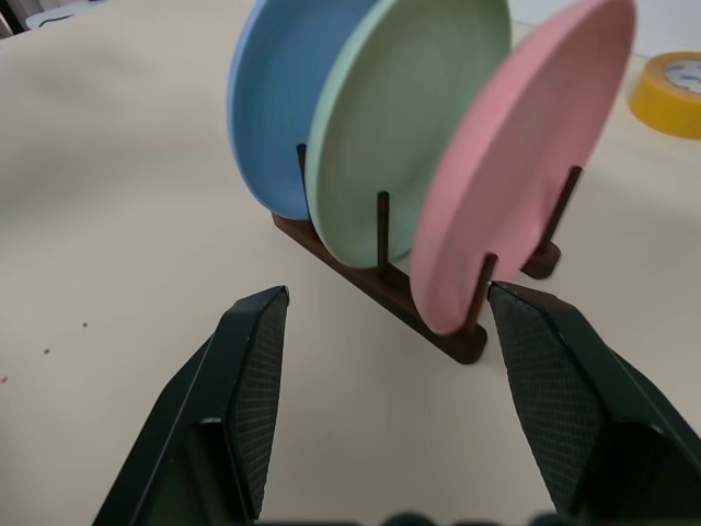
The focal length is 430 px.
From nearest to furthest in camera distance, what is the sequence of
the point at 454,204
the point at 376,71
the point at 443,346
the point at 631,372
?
the point at 631,372
the point at 454,204
the point at 376,71
the point at 443,346

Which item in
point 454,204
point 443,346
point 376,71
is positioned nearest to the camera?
point 454,204

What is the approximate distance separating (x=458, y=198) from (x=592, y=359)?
0.304 ft

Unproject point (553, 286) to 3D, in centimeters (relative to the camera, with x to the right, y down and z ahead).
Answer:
(14.2, 1.6, 29.4)

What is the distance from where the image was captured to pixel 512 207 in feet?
0.782

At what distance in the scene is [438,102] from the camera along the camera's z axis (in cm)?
26.0

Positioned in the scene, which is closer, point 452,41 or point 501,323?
point 501,323

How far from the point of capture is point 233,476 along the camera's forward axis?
6.4 cm

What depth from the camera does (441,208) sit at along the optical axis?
157 mm

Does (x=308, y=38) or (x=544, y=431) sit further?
(x=308, y=38)

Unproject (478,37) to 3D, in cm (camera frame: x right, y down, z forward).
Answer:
(7.6, -13.0, 24.6)

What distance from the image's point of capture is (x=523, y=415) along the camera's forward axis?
86 millimetres

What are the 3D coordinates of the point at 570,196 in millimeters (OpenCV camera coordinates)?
(134, -40, 257)

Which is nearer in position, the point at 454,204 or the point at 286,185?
the point at 454,204

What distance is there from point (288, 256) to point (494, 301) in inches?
9.68

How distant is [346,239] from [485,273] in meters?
0.081

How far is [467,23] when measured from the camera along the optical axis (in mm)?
235

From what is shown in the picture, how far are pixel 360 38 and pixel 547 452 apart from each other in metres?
0.157

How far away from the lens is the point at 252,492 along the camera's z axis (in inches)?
2.70

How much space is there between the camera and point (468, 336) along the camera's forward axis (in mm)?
267

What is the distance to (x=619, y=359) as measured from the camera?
0.222ft

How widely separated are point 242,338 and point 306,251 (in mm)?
265

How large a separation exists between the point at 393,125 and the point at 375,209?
52mm
